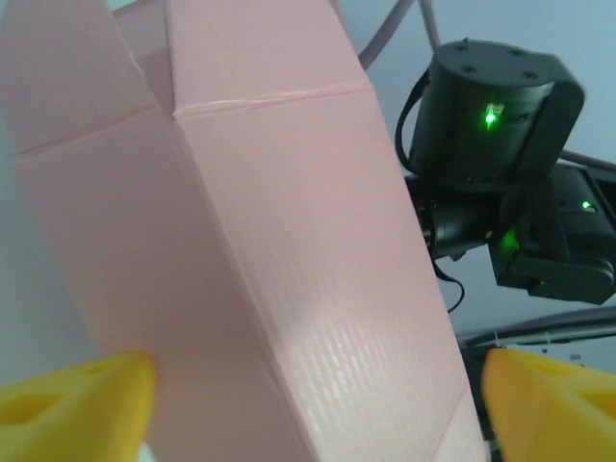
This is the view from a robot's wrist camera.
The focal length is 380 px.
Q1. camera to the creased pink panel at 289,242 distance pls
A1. 9.8 centimeters

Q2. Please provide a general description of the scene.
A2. A pink cardboard box with raised flaps dominates the view, set against a pale background. Black mechanical equipment with glowing green lights is visible at the upper right. Blurred yellow fingertips appear near the lower left and right edges.

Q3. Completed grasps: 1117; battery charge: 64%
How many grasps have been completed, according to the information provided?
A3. A total of 1117 grasps have been completed.

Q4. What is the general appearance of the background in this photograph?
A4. A plain, pale grey surface

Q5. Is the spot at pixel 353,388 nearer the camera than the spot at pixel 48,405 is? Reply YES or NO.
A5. NO

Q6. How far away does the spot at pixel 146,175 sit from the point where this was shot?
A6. 8.4 centimeters

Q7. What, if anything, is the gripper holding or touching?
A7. The yellow fingertips are positioned around a pink cardboard box, but it is not clear whether they are touching it.

